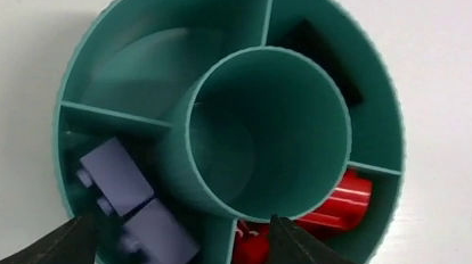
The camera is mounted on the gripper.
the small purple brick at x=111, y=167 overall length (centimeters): 3.1
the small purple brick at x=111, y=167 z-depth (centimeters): 19.5
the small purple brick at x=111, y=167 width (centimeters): 1.9
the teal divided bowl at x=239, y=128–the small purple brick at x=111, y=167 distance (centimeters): 8.2
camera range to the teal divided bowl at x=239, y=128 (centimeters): 24.6
